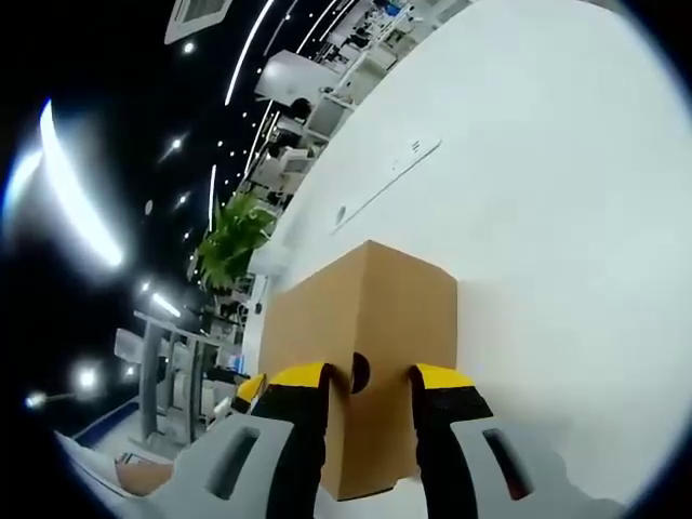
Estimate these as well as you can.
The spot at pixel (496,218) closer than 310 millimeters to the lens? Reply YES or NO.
YES
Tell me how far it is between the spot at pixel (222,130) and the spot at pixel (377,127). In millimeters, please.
~5294 millimeters
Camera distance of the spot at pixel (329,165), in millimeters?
~753 millimeters
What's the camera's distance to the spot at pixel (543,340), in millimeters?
~103 millimeters
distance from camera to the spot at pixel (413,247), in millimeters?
~243 millimeters
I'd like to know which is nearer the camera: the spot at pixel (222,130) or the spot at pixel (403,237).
the spot at pixel (403,237)
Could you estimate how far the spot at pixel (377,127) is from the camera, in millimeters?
~467 millimeters
